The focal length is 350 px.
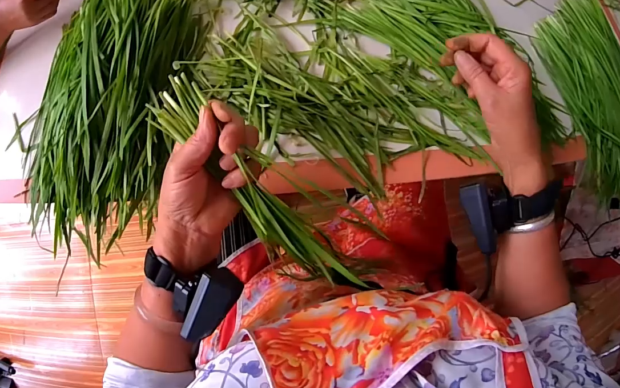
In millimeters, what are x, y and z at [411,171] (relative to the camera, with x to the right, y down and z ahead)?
(117, -23, 392)

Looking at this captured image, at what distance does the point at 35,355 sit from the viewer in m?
0.931

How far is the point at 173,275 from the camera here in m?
0.283

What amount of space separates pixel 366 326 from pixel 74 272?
115.2cm

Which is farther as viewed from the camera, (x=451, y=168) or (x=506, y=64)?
(x=451, y=168)

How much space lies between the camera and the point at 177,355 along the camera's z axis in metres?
0.287

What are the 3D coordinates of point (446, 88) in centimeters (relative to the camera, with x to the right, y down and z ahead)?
(18.1, -12.9, 41.5)

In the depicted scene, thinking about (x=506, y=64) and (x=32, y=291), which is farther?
(x=32, y=291)

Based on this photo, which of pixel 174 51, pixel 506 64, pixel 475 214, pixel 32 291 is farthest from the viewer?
pixel 32 291

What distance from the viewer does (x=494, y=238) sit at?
309 mm

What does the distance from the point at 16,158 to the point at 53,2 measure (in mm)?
242

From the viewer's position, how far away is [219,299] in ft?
0.879

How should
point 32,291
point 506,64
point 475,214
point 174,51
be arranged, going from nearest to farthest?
point 506,64, point 475,214, point 174,51, point 32,291

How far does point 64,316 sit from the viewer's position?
981mm

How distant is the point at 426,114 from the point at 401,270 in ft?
0.644

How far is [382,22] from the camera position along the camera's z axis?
0.406 meters

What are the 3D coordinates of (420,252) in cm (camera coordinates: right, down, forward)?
(18.8, 10.2, 56.9)

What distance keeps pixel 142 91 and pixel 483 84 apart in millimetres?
350

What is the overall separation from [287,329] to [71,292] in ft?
3.677

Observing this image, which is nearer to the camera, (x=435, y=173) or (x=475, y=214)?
(x=475, y=214)

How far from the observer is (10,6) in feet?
0.995

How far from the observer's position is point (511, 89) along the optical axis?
0.861 feet

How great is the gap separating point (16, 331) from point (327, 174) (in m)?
1.368
